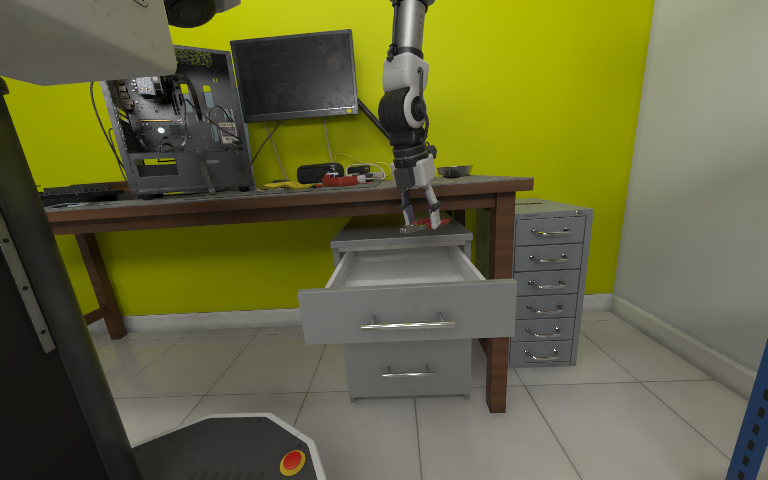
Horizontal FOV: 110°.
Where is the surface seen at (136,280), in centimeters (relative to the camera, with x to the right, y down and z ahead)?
(-135.4, 22.2, 149.8)

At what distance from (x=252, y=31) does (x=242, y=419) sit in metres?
1.453

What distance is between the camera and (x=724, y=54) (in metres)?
0.893

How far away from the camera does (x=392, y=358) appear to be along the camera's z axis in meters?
0.903

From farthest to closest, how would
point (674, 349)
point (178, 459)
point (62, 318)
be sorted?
1. point (674, 349)
2. point (178, 459)
3. point (62, 318)

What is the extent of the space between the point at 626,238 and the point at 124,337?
267.1cm

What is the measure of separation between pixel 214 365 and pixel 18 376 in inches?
41.04

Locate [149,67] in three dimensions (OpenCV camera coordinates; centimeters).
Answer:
(-26.7, -19.7, 31.2)

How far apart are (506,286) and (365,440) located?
680mm

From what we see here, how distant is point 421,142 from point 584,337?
128.8cm

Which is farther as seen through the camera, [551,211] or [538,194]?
[538,194]

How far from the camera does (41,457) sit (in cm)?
34.2

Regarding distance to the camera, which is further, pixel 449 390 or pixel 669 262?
pixel 669 262

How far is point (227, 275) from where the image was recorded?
1.472 meters

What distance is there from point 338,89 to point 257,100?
0.357 m

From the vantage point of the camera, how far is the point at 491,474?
0.719 metres

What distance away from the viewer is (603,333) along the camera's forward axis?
1261 millimetres

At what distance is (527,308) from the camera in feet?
3.337

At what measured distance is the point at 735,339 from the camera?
0.909 m

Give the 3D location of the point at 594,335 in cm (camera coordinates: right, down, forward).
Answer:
(96.2, 43.6, 125.1)

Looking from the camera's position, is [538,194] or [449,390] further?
[538,194]

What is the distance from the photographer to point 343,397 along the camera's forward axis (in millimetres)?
1003

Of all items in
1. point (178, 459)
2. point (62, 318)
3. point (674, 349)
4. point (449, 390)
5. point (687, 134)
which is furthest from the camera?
point (674, 349)
